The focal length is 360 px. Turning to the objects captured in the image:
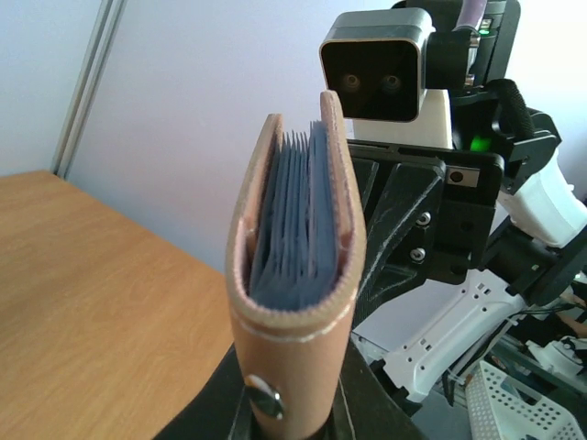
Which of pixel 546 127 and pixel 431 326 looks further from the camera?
pixel 431 326

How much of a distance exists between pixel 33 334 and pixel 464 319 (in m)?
0.554

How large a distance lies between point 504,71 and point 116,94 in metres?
0.754

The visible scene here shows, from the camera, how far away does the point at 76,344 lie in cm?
46.8

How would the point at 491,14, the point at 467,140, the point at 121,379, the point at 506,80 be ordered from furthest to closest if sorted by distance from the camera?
the point at 121,379, the point at 467,140, the point at 506,80, the point at 491,14

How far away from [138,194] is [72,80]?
26.6 centimetres

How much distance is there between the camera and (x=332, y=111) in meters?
0.082

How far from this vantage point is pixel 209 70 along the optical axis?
2.369ft

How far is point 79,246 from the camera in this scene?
0.633 metres

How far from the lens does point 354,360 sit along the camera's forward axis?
0.238 ft

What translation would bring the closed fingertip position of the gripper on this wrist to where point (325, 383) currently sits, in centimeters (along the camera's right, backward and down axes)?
(0.4, 4.4, -1.0)

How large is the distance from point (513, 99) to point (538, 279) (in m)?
0.282

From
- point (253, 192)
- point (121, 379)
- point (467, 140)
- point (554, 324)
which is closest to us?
point (253, 192)

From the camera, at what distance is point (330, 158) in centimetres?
6.8

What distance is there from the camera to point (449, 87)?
151 mm

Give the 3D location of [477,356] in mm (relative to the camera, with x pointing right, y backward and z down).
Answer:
(410, -782, 305)

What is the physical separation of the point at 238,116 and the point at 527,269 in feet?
1.858

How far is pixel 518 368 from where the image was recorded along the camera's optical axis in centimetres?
119.5

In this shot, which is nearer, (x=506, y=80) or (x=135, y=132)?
(x=506, y=80)

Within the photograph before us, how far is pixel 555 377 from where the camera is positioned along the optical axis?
117.7 cm

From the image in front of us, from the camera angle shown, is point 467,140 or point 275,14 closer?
point 467,140

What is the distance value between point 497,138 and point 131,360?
0.502 metres

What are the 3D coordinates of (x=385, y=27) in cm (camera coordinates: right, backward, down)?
(3.8, -14.4, -7.6)

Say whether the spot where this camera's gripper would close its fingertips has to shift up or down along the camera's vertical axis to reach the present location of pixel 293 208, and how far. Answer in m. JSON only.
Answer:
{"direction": "up", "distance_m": 0.035}

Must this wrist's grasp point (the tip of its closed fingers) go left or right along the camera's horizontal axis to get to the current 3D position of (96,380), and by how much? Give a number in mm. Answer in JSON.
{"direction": "left", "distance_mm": 241}

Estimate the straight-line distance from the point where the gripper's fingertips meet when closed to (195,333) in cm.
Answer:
54.7

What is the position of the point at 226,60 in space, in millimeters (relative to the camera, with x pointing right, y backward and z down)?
(-129, -712, -312)
